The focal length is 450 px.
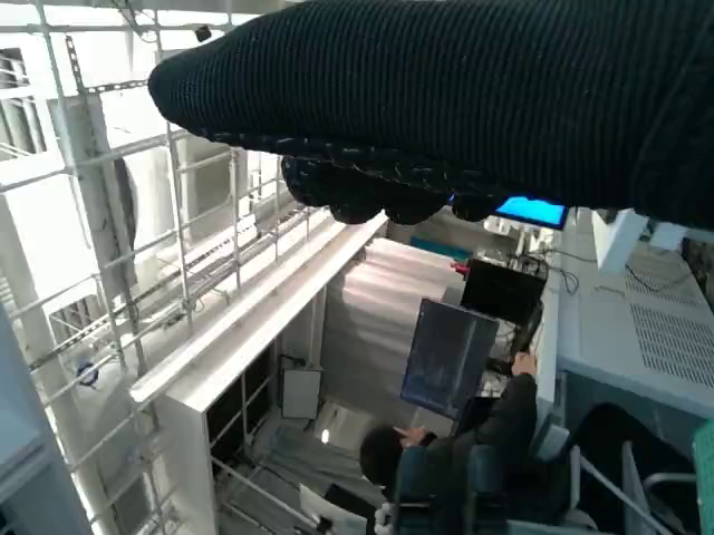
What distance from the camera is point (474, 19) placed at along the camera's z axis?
0.061m

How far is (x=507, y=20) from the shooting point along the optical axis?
2.34 inches

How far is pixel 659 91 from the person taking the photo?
52 mm

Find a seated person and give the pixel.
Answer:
(491, 428)
